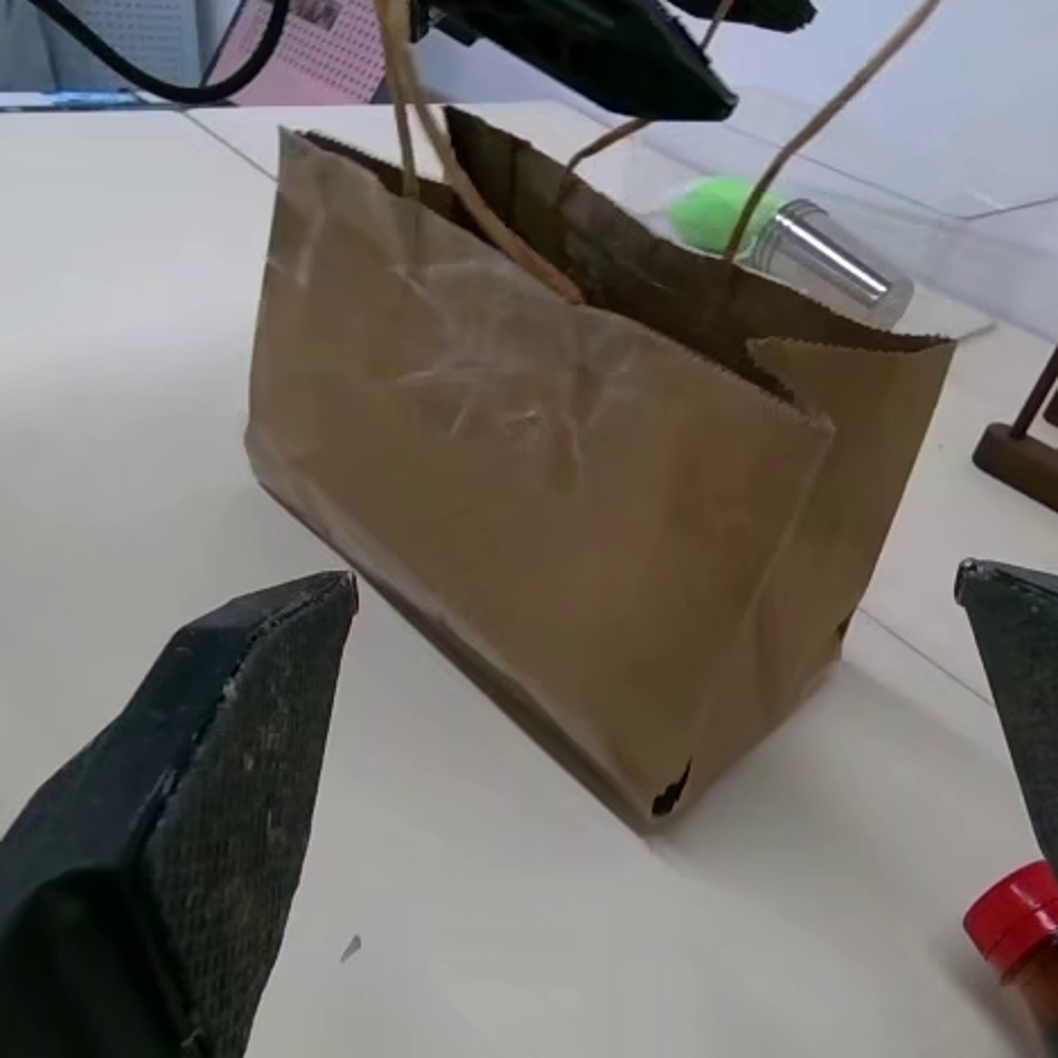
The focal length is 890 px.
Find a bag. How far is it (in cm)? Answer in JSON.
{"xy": [626, 499], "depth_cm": 21.7}
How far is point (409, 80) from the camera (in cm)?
21.6
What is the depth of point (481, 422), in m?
0.240
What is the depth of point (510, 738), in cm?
26.2
